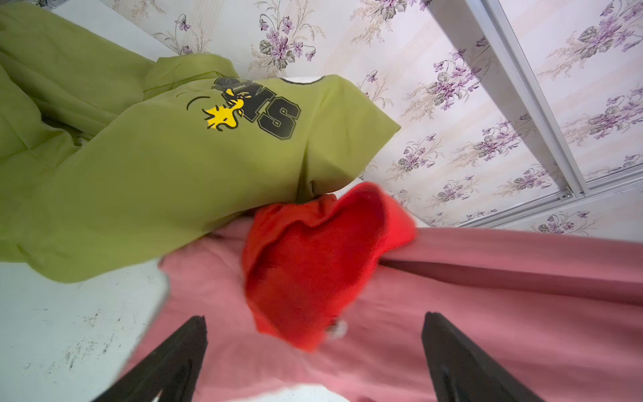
| the cloth at (206, 147) left or right of hand | Left |
| the cloth at (206, 147) along-axis distance ahead of gripper | 150 mm |
| the cloth at (206, 147) height off gripper centerline, wrist view | Up by 32 mm |
